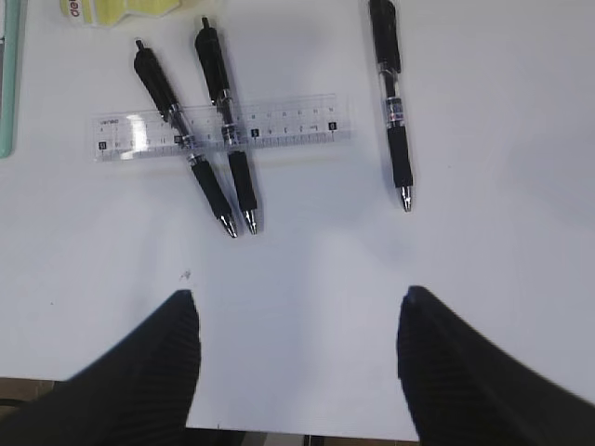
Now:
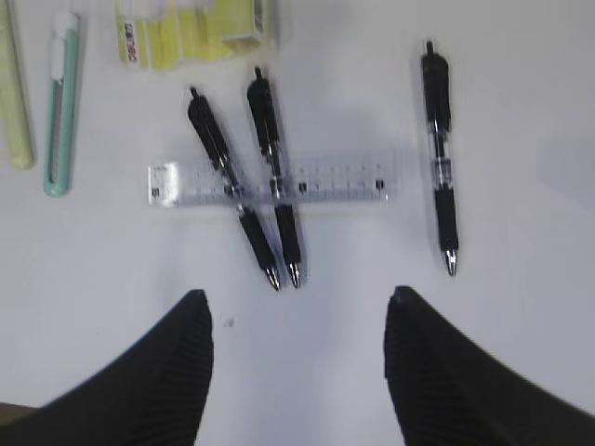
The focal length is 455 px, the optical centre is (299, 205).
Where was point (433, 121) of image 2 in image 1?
[383, 62]
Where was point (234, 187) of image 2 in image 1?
[185, 136]
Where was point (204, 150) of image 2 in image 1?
[153, 102]
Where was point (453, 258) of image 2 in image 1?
[408, 194]
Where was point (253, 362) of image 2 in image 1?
[212, 316]
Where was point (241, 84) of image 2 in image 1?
[188, 34]
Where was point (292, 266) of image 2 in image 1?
[248, 213]
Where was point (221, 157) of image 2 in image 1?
[170, 108]
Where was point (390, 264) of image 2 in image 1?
[347, 206]
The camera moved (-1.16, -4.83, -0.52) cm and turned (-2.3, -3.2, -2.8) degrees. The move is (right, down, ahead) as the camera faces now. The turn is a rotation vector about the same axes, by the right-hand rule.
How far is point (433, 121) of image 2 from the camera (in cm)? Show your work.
Same point in image 1: (383, 62)
Lens distortion: small
Without the rotation = (383, 62) rotated by (2.3, 3.2, 2.8) degrees = (418, 45)
Shift in y = 45 - 121 = -76 px
Pixels from centre = 45 - 205 = -160 px
Depth = (focal length · move down - pixels from centre · move ahead) / shift = (455 · (-4.83) - (-160) · (-0.52)) / (-76) = (-2197.65 - 83.2) / (-76) = -2280.85 / (-76) = 30.0 cm
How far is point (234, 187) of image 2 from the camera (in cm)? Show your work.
Same point in image 1: (185, 136)
Lens distortion: small
Without the rotation = (185, 136) rotated by (2.3, 3.2, 2.8) degrees = (215, 113)
Shift in y = 113 - 187 = -74 px
Pixels from centre = 113 - 205 = -92 px
Depth = (focal length · move down - pixels from centre · move ahead) / shift = (455 · (-4.83) - (-92) · (-0.52)) / (-74) = (-2197.65 - 47.84) / (-74) = -2245.49 / (-74) = 30.3 cm
